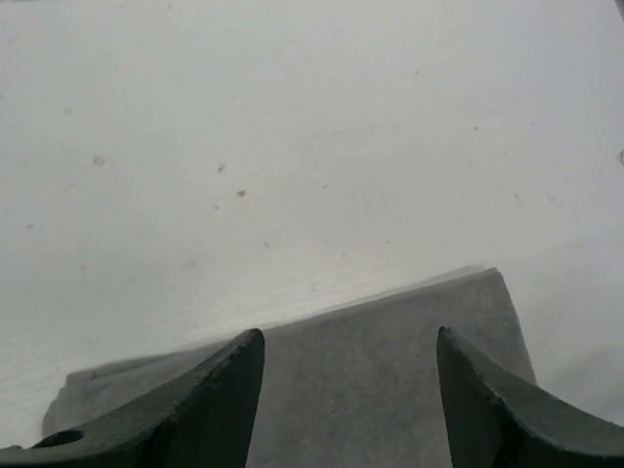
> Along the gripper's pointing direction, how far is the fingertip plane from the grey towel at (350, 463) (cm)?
3.9 centimetres.
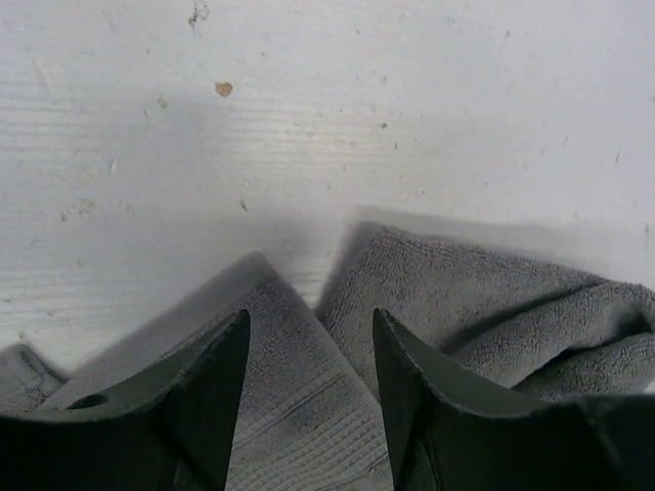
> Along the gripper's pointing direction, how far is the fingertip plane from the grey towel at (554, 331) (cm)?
1.3 centimetres.
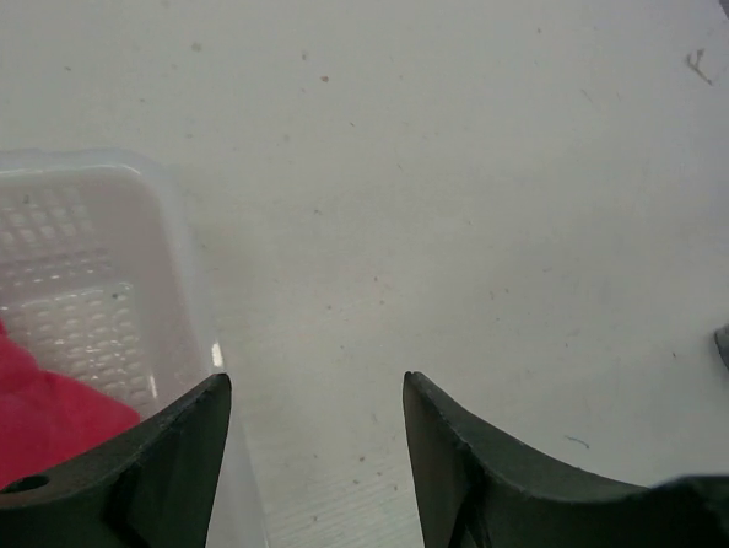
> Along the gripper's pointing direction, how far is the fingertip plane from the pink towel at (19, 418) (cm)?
3.3 centimetres.
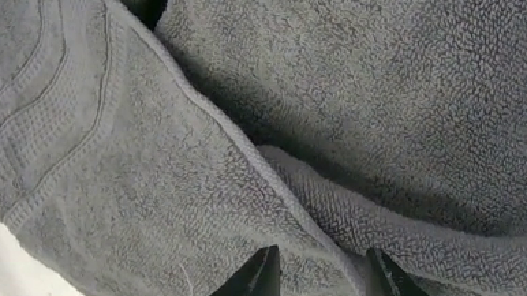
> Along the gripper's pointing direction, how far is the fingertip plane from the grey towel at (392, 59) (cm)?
4.4 centimetres.
